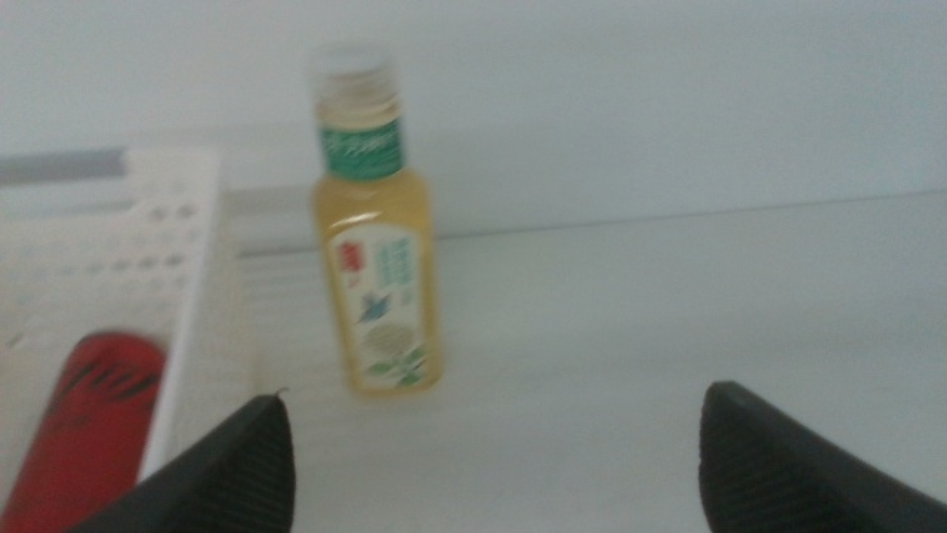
(1) For alignment with the red can, would you move the gripper left or right? Use a full sentence.
Solution: With respect to the fingers, the red can is located on the left.
(2) Forward distance along the gripper's axis, fingertips to the red can? Roughly is fine. Use a full sentence.
Solution: Counting only the direction the gripper points, the red can is ahead of the jaw tips by 16cm.
(3) How much more forward travel do the fingers need to be level with the yellow tea bottle? Roughly is fine. Use a full sentence.
Solution: Ignoring sideways offset, the yellow tea bottle is ahead of the fingertips along the gripper's axis by 21cm.
(4) Please say if the yellow tea bottle is on the left or right of the tool. Use a full sentence.
Solution: From the hand's current position, the yellow tea bottle is to the left.
